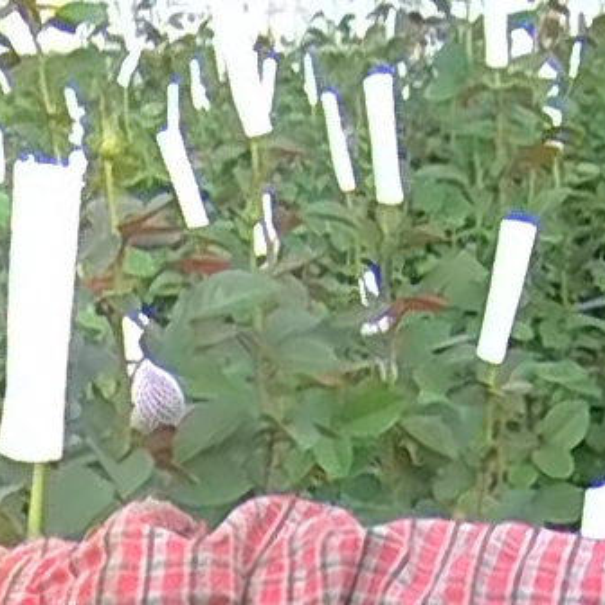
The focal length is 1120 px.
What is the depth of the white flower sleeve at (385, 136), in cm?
82.0
